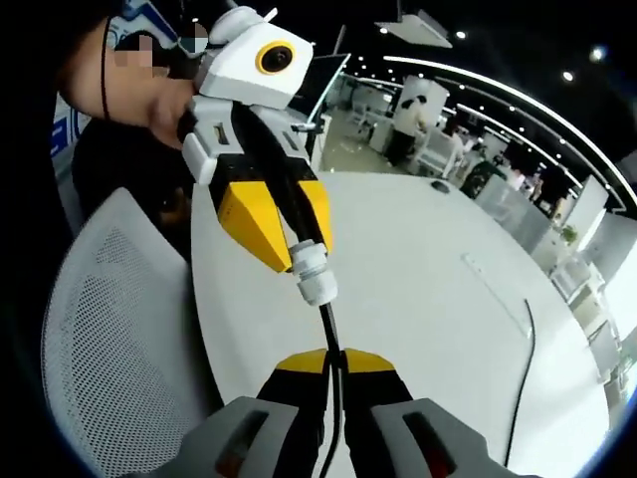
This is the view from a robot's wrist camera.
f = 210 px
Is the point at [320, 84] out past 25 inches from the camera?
no
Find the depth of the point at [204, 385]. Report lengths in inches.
7 inches
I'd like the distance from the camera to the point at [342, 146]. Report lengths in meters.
3.44 meters
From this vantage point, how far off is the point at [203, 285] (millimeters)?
264 millimeters
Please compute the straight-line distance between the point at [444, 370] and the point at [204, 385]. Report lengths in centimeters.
32 centimeters
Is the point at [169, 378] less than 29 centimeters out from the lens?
yes
